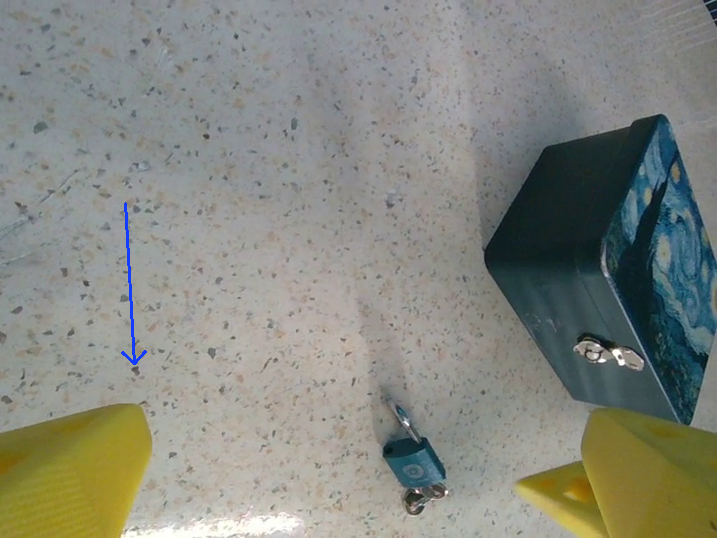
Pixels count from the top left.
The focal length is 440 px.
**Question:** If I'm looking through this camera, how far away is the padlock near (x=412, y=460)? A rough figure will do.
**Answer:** about 22cm

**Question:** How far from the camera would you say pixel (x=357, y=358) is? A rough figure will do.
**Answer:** about 22cm

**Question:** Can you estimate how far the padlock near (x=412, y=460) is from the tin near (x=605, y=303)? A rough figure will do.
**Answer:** about 13cm

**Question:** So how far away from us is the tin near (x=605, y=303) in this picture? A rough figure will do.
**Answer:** about 24cm

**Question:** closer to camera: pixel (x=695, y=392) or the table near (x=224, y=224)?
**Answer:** the table near (x=224, y=224)

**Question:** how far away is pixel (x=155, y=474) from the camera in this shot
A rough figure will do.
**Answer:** about 16cm

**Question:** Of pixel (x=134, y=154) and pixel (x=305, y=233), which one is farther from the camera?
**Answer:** pixel (x=305, y=233)

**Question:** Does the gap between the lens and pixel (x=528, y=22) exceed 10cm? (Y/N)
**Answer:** Y

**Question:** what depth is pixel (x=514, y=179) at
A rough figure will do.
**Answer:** about 30cm

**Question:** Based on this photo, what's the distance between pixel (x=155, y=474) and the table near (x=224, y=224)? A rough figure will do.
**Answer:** about 10cm

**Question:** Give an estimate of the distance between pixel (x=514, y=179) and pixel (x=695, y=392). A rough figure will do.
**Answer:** about 19cm

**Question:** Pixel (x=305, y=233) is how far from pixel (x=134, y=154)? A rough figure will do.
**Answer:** about 8cm

